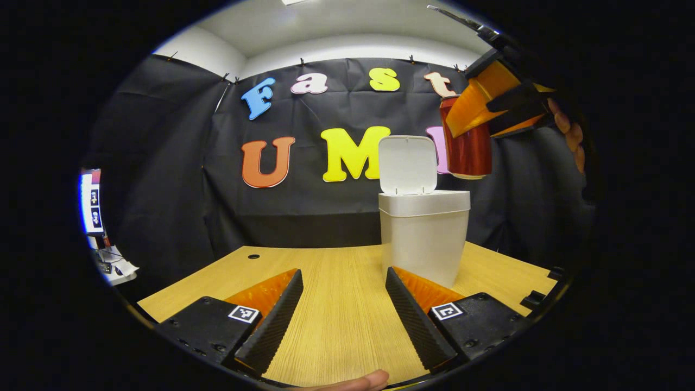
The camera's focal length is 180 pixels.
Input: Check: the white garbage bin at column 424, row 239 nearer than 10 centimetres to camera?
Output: nope
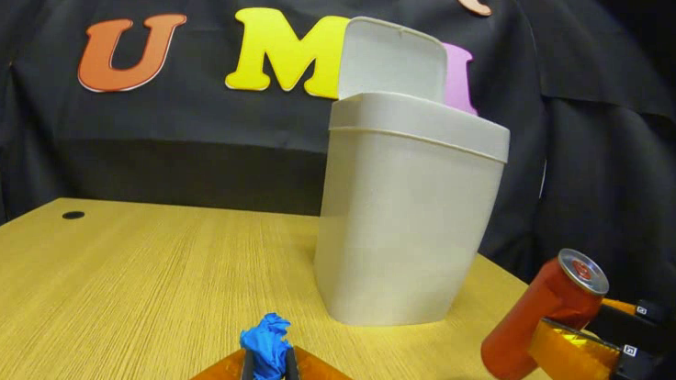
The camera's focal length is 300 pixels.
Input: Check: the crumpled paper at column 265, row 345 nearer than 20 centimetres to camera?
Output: yep
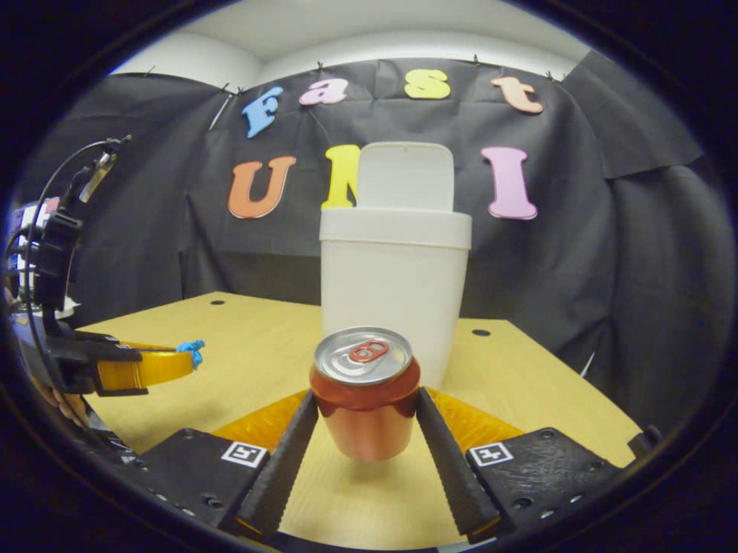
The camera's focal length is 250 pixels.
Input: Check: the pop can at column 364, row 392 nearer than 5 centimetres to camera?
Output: nope
